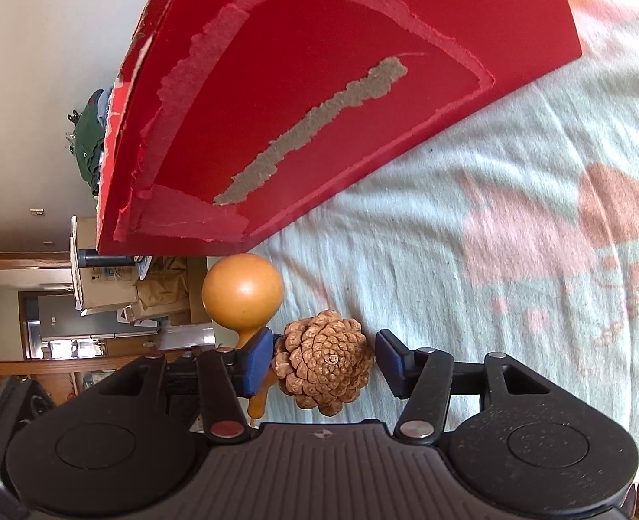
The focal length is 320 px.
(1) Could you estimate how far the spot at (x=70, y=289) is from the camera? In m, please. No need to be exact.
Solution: 2.93 m.
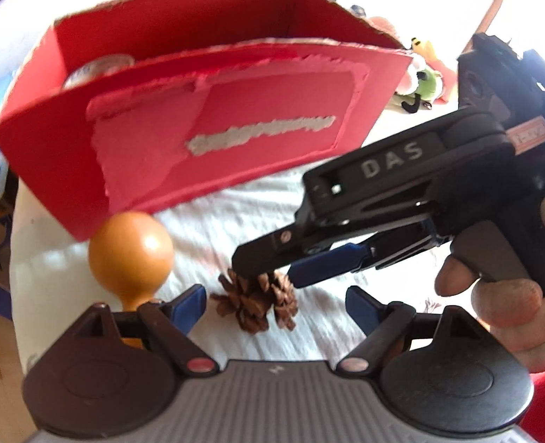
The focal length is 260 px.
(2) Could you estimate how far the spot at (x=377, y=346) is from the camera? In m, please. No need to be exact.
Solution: 0.07 m.
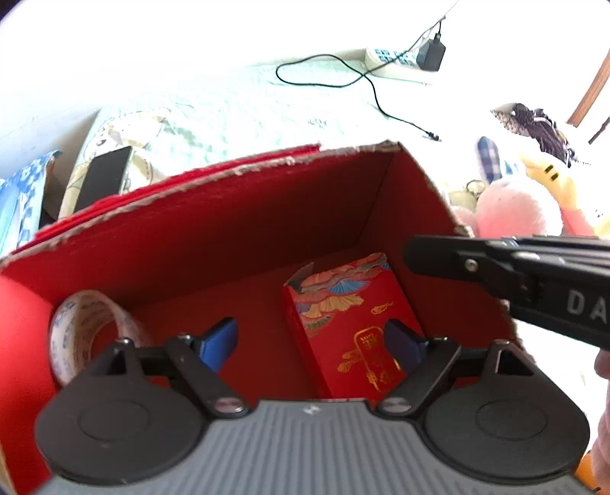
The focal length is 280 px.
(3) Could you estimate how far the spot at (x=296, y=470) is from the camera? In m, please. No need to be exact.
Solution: 0.04 m.
